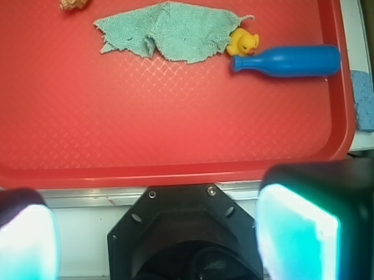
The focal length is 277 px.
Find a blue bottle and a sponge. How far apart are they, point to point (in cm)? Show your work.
Blue bottle: pixel (288, 61), depth ≈ 28.2 cm
Sponge: pixel (364, 102), depth ≈ 29.1 cm
Gap in the image plane ≈ 10.2 cm
Depth gap = 29.1 - 28.2 = 0.9 cm
Total distance = sqrt(gap in the image plane^2 + depth gap^2) = sqrt(10.2^2 + 0.9^2) = 10.2 cm
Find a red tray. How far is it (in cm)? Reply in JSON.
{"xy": [156, 175], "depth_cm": 27.9}
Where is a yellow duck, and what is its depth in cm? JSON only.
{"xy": [243, 42], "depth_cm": 29.1}
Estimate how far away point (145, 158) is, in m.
0.295
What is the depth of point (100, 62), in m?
0.304
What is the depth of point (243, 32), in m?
0.295
